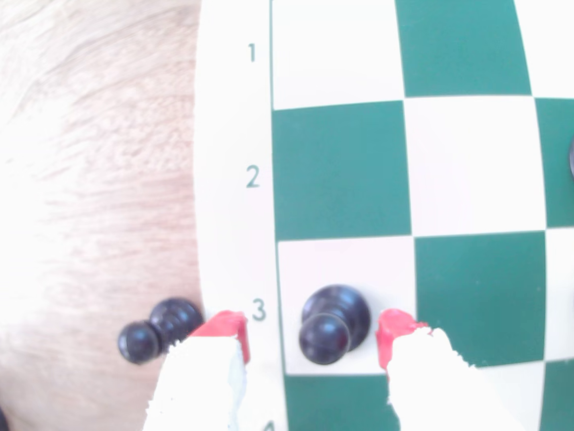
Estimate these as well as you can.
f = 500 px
From the viewpoint of this photo, the spot at (235, 237) is 138 millimeters away.
The depth of the spot at (531, 337) is 117 millimeters.
The spot at (97, 292) is at a depth of 151 millimeters.
The Euclidean distance from the spot at (91, 243) to the spot at (531, 337) measures 139 millimeters.
The spot at (172, 211) appears at a camera distance of 144 millimeters.
The real-world distance between the spot at (208, 158) and the spot at (97, 292) is approximately 60 millimeters.
Relative to the camera, the spot at (91, 243) sits at a depth of 152 millimeters.
From the spot at (235, 237) to the spot at (297, 196) it is 21 millimeters.
